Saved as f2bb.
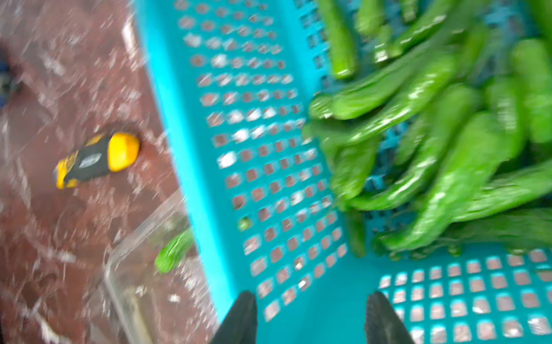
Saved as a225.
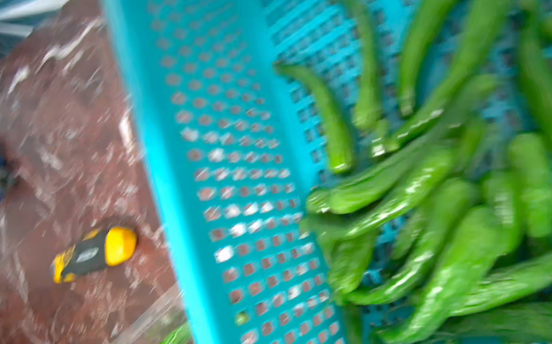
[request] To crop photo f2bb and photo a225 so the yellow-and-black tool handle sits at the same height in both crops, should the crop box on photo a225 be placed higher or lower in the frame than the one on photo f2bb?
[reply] lower
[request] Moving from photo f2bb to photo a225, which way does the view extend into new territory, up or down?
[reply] up
